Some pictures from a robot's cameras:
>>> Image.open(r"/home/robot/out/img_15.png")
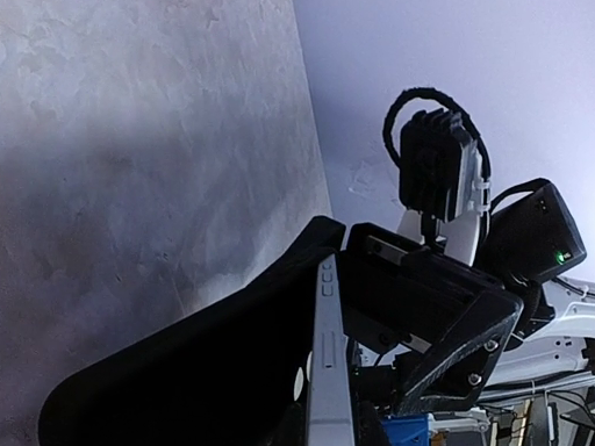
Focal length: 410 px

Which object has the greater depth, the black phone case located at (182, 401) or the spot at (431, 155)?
The spot at (431, 155).
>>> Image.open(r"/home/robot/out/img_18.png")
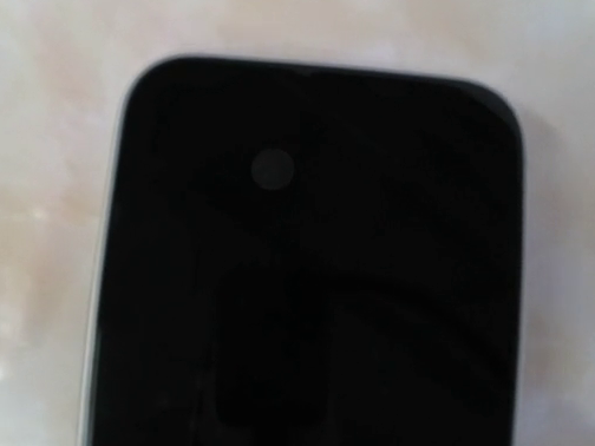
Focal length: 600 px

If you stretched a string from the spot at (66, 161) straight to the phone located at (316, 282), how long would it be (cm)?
6.4 cm.
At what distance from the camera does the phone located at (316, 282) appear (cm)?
9.4 cm.
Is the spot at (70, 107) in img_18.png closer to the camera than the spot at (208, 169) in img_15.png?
Yes.
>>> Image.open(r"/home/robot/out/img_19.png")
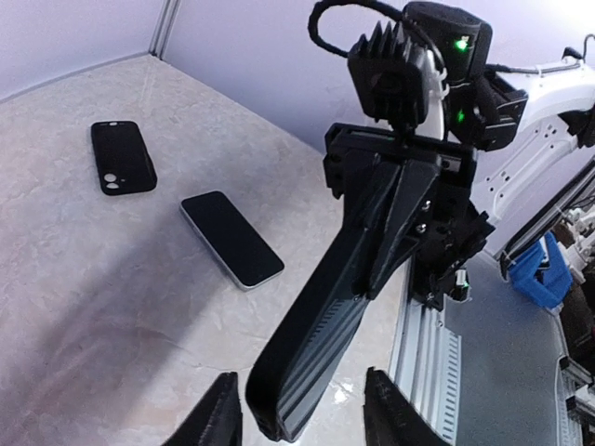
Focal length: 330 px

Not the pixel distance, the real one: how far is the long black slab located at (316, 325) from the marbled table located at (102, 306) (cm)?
25.9 cm.
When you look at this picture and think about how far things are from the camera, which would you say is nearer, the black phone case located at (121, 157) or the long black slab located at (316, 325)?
The long black slab.
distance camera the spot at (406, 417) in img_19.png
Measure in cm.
6.5 cm.
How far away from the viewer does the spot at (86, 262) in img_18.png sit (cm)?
12.0 cm.
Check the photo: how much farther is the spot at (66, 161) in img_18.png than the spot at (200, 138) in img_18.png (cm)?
2.6 cm.
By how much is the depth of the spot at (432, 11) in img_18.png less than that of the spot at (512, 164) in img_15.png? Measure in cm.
47.9 cm.
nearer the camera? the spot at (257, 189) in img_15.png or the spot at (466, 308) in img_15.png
The spot at (466, 308) in img_15.png.
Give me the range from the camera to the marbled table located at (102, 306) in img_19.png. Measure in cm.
27.0 cm.
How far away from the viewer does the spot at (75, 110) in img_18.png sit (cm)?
12.5 cm.
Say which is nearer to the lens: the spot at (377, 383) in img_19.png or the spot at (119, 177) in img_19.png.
The spot at (377, 383) in img_19.png.
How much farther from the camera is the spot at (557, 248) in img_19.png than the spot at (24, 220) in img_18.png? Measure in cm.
59.3 cm.
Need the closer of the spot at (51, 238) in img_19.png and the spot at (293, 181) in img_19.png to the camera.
The spot at (51, 238) in img_19.png.
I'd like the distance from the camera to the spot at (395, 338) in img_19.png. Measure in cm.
41.1 cm.
